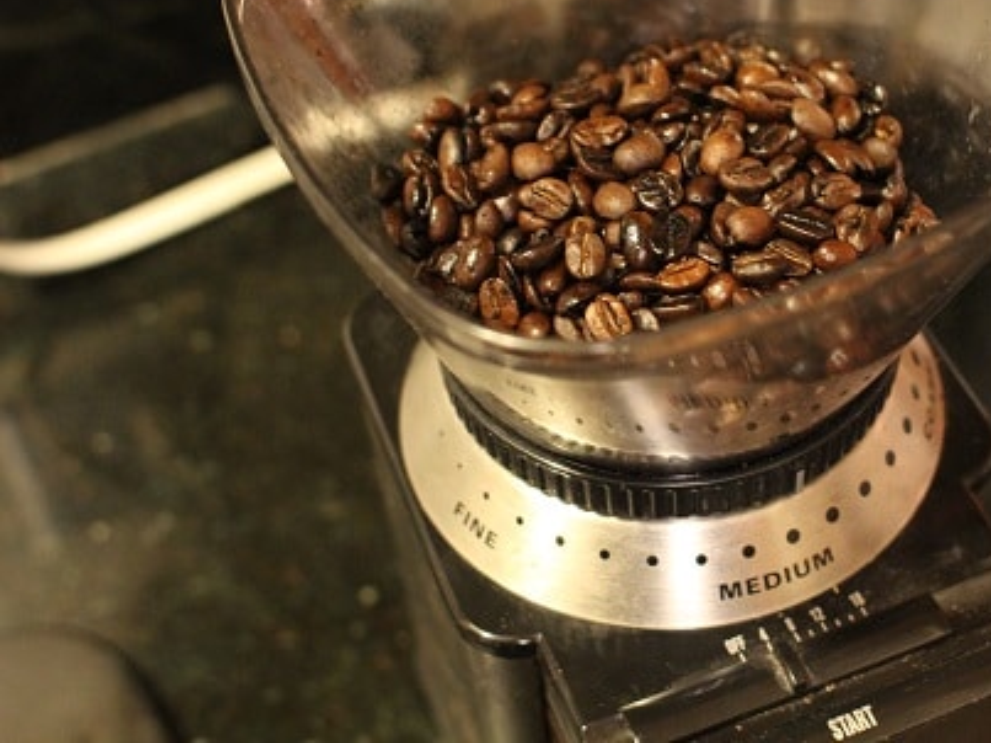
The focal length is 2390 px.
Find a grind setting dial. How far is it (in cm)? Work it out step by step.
Position in the image: (689, 520)
Opposite edges: (429, 520), (920, 500)
Size in the image = √((920 - 429)² + (520 - 500)²) = 491 px
True size ≈ 10.0 cm
Distance = focal length · true size / size in the image = 2390 · 10.0 / 491 = 48.7 cm
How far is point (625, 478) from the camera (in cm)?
47.3
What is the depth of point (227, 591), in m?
0.641
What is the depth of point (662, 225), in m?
0.486
